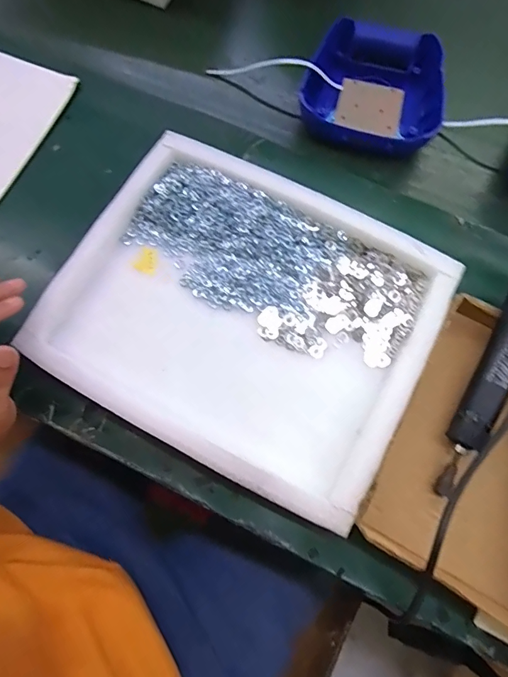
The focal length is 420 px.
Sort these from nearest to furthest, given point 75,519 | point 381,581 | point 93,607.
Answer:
point 381,581, point 93,607, point 75,519

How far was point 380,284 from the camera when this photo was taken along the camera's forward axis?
0.440 meters

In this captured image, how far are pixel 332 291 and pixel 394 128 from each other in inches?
8.91

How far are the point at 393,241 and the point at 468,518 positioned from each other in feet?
0.918

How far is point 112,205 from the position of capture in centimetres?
44.1

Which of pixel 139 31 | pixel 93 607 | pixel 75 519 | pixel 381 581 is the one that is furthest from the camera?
pixel 139 31

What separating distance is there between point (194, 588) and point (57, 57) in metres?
0.740

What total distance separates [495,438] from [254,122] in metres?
0.464

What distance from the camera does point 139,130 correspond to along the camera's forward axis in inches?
20.30

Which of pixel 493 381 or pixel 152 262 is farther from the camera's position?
pixel 152 262

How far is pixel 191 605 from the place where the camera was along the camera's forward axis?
0.558 m

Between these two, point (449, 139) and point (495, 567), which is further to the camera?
point (449, 139)

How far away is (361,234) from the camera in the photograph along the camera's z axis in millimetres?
445

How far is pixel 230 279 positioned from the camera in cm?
44.1

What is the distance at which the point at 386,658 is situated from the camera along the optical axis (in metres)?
0.908

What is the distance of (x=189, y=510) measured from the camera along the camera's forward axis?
577 mm

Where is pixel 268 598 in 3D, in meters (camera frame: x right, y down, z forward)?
(0.019, 0.338, 0.566)

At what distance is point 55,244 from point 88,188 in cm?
8.1

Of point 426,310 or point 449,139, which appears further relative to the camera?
point 449,139

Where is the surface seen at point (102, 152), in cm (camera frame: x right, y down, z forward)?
(-18.6, -22.9, 50.5)

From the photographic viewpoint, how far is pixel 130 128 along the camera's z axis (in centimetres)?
51.8

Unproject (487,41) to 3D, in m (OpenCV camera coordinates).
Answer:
(0.378, -0.482, 0.678)

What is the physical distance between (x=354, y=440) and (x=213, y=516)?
0.909 ft
